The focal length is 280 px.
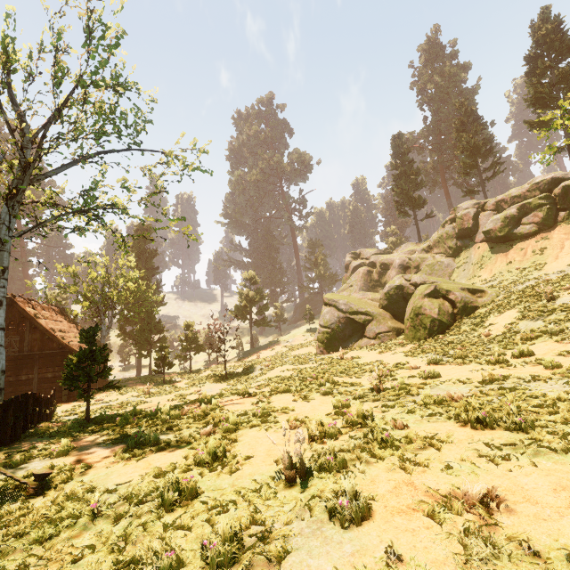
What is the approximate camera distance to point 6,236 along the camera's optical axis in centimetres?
1045

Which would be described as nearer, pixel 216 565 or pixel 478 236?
pixel 216 565

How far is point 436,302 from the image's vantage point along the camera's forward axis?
723 inches

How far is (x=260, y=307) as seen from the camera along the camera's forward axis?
40875mm

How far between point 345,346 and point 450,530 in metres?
20.2

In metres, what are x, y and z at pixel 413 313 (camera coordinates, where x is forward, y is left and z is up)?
(18.59, -8.40, -1.83)

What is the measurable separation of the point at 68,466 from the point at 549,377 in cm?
1134

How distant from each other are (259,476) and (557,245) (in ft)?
81.7

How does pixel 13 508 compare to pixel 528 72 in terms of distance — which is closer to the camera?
pixel 13 508

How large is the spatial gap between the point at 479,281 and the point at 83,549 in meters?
26.8

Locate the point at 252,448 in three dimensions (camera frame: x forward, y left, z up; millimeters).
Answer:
(5945, 678, -3409)

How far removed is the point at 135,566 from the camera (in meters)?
2.86

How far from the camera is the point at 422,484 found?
385 cm

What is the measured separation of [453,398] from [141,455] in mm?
7542

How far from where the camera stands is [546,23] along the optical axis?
26672 mm

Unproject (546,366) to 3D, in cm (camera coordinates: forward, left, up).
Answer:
(804, -737, -230)

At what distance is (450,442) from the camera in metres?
4.97

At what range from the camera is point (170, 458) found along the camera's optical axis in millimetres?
5805

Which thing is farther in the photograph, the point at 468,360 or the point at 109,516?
the point at 468,360

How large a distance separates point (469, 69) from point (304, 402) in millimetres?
66219

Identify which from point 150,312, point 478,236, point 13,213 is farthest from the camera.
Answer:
point 150,312

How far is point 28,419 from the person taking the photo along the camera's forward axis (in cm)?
1055

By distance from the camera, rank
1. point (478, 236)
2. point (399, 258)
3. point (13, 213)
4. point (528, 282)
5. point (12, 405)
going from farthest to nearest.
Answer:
point (399, 258), point (478, 236), point (528, 282), point (13, 213), point (12, 405)
